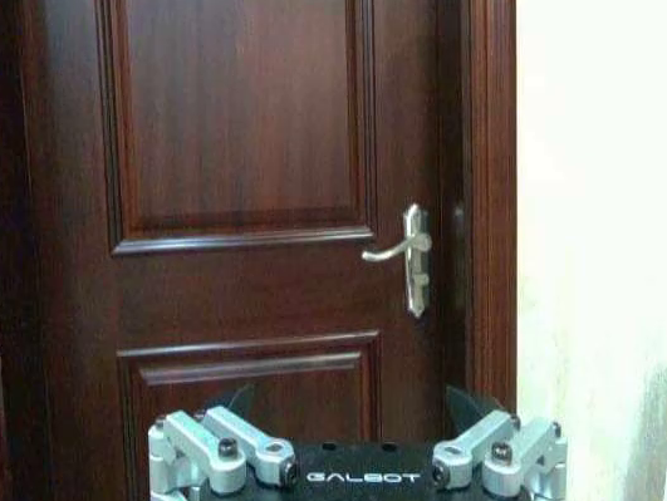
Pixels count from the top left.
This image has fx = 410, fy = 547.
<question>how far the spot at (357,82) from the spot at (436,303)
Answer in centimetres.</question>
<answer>It comes to 32.5 cm.</answer>
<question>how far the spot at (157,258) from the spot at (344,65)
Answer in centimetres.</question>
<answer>It comes to 40.6 cm.</answer>
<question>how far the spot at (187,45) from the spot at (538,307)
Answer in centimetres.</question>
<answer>It comes to 65.6 cm.</answer>
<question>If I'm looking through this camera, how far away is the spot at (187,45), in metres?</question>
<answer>Maybe 0.685 m.</answer>
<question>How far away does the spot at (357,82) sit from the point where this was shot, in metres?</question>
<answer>The camera is 0.713 m from the spot at (357,82).</answer>
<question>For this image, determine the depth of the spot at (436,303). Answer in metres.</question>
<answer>I'd estimate 0.735 m.</answer>
